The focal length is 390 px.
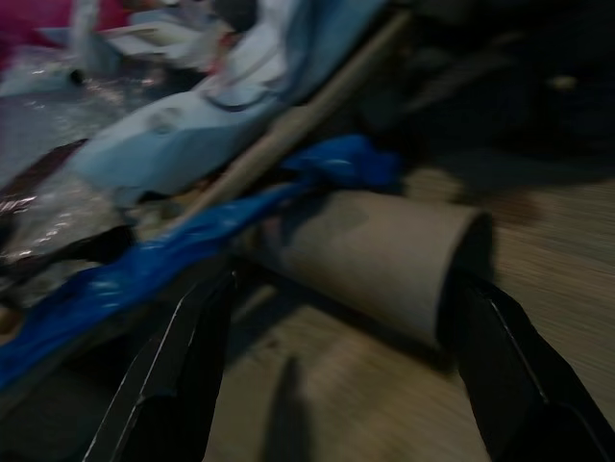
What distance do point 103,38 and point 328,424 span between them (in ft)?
0.932

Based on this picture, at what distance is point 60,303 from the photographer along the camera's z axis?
12.6 centimetres

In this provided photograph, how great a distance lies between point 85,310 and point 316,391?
8.1 cm

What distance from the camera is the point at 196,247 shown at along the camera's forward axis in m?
0.128

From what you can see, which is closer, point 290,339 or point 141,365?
point 141,365

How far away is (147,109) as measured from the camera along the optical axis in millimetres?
153

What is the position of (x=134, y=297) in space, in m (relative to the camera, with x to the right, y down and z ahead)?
(-0.057, 0.025, 0.125)

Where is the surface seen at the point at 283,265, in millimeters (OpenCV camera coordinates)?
(-8, 16, 142)

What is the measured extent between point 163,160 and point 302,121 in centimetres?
5.9

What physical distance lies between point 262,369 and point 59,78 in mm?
254

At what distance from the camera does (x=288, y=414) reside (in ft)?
0.410

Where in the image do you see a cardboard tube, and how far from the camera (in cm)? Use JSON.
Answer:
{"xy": [385, 260], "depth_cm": 10.8}

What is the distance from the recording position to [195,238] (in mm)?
128

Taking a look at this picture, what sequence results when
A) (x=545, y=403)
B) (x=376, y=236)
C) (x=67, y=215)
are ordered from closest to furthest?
1. (x=545, y=403)
2. (x=376, y=236)
3. (x=67, y=215)

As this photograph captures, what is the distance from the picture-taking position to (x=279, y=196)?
0.438 ft

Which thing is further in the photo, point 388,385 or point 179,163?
point 179,163

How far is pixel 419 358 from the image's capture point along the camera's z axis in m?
0.119

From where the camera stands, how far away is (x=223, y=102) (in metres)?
0.159
